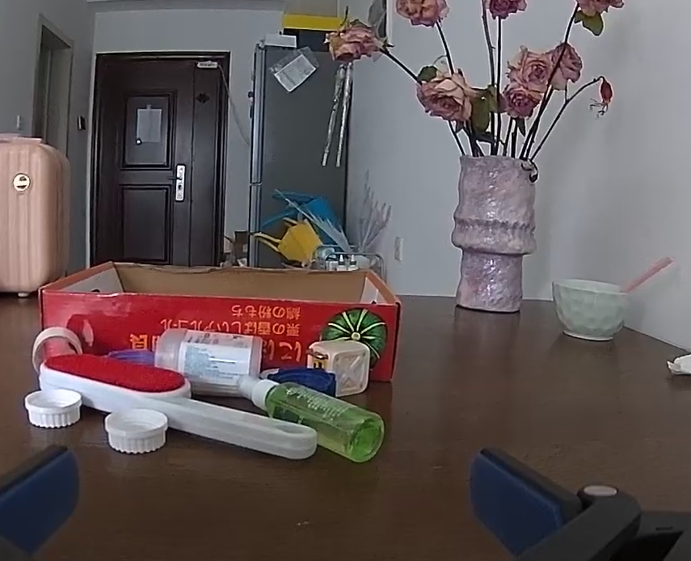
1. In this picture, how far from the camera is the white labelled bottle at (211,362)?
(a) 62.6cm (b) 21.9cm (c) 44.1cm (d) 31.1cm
c
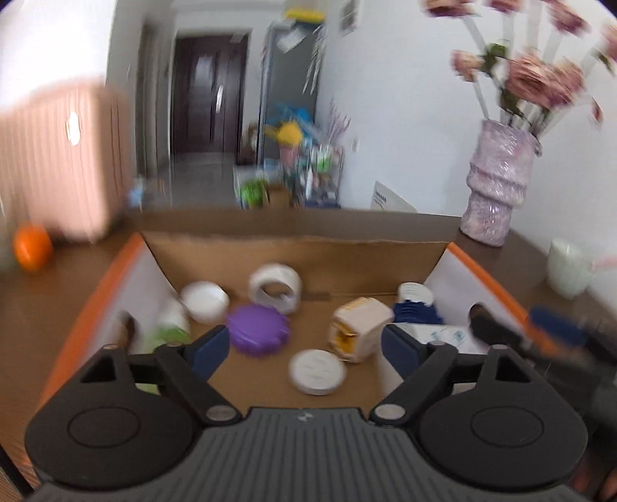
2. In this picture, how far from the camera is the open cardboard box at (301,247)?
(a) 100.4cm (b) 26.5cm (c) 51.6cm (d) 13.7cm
b
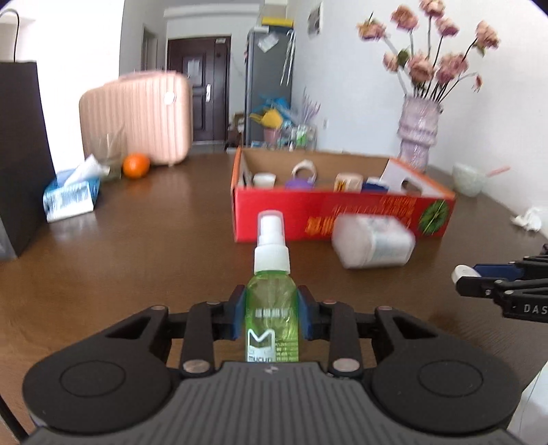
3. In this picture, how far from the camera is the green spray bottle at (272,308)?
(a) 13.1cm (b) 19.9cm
a
